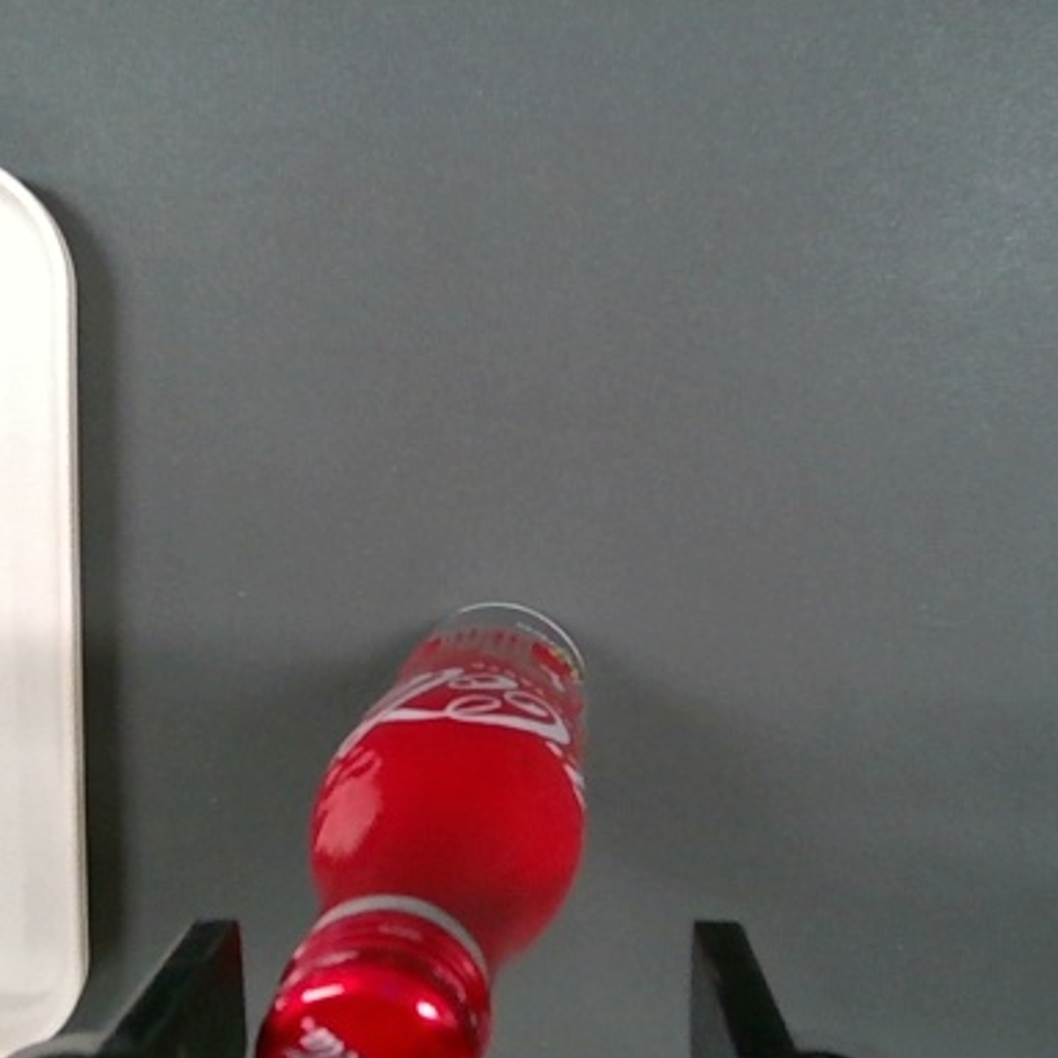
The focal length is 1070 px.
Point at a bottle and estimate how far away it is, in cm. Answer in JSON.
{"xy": [447, 816], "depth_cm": 17.6}
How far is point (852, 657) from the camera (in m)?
0.306
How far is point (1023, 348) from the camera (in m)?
0.292
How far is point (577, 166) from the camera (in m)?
0.290
